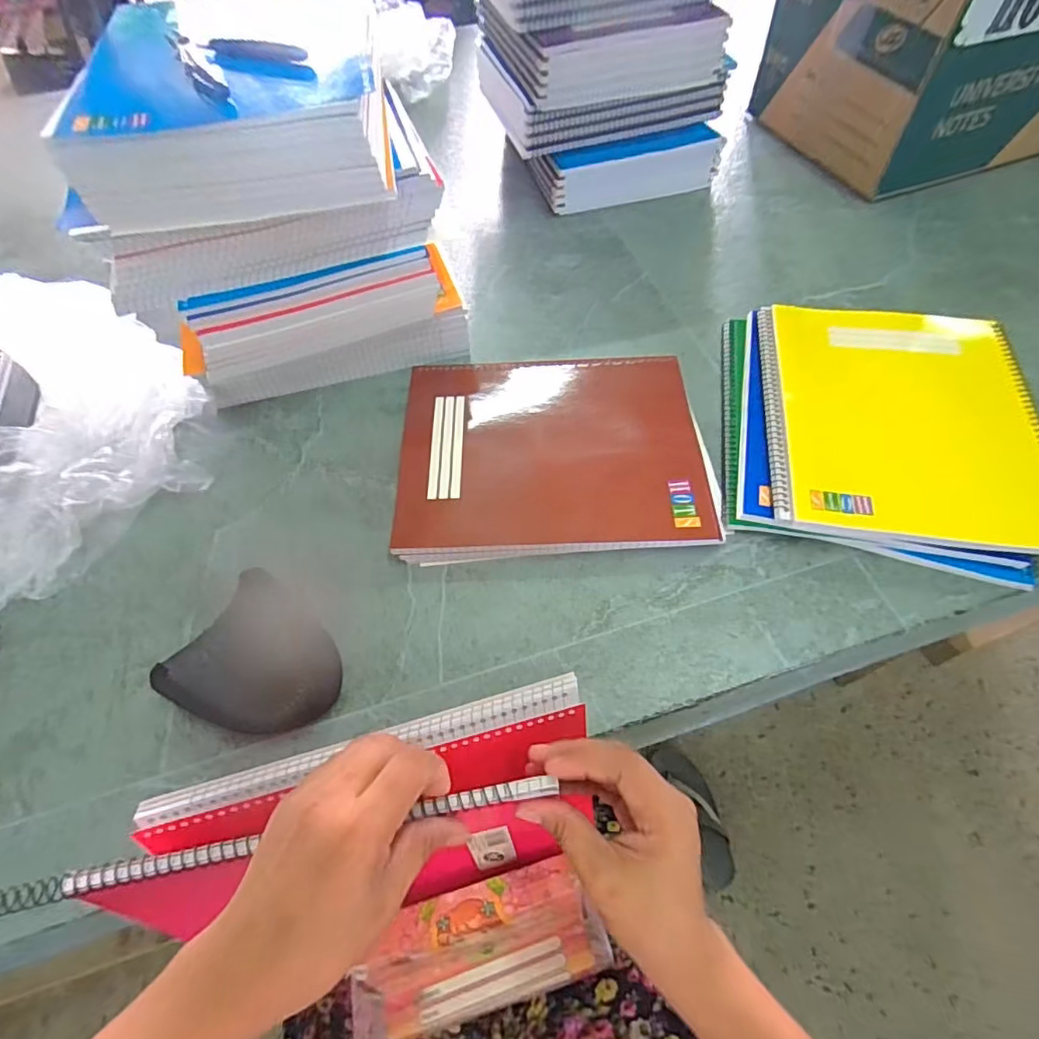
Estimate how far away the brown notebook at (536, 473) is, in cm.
47.4
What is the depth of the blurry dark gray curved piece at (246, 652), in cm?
37.8
